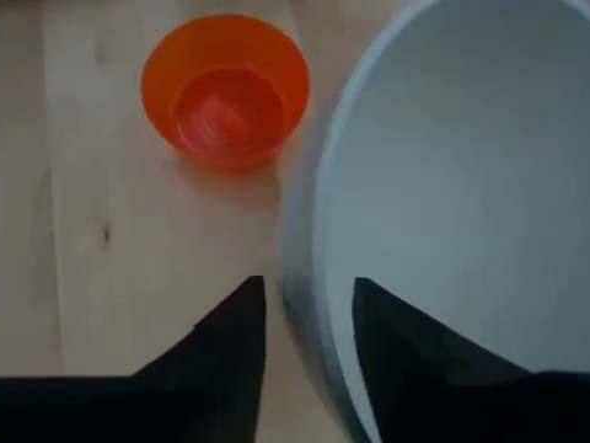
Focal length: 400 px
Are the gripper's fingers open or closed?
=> The gripper's fingers are open, with a gap between them.
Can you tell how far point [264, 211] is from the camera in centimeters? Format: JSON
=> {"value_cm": 30.5}
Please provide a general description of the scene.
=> A gripper with two dark fingers is positioned at the rim of a large, pale grey or white dish. A small red-orange bowl stands nearby on a light wooden surface. The lighting is rather dim.
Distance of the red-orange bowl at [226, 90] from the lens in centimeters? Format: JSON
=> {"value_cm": 32.6}
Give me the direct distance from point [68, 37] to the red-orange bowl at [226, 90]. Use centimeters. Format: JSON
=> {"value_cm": 15.0}
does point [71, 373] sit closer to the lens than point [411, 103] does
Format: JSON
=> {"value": false}
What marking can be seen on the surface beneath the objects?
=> The pale wooden surface has a small dark mark resembling a knot.
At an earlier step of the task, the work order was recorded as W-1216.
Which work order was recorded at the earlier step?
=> Work order W-1216.
